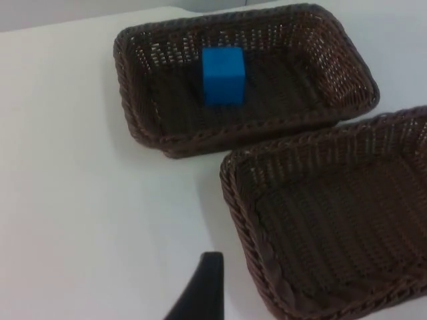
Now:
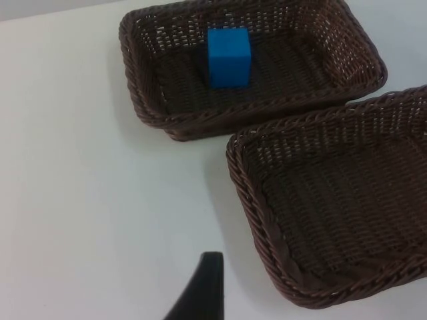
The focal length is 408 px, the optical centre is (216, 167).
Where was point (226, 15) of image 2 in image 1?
[221, 33]
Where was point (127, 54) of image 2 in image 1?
[122, 72]
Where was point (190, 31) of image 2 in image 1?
[185, 47]
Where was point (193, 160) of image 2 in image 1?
[187, 178]
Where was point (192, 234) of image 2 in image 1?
[185, 253]
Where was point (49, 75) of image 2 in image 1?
[44, 90]
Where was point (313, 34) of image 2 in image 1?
[306, 51]
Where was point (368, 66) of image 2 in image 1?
[361, 86]
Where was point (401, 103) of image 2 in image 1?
[393, 125]
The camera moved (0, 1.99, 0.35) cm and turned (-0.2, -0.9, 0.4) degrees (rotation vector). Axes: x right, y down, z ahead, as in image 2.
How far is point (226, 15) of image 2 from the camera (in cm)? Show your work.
Match in image 1: (221, 33)
Lens distortion: small
With the camera's turn undone = (221, 33) rotated by (0.2, 0.9, -0.4) degrees = (226, 31)
Disparity in y = 31 - 15 = 16 px
Pixels from centre = 31 - 167 = -136 px
Depth = (focal length * move down - pixels from centre * move ahead) / disparity = (408 * 1.99 - (-136) * 0.35) / 16 = (811.92 - (-47.6)) / 16 = 859.52 / 16 = 53.7 cm
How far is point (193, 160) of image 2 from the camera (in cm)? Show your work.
Match in image 1: (187, 178)
Lens distortion: small
With the camera's turn undone = (187, 178) rotated by (0.2, 0.9, -0.4) degrees = (194, 177)
Disparity in y = 177 - 160 = 17 px
Pixels from centre = 177 - 167 = 10 px
Depth = (focal length * move down - pixels from centre * move ahead) / disparity = (408 * 1.99 - 10 * 0.35) / 17 = (811.92 - 3.5) / 17 = 808.42 / 17 = 47.6 cm
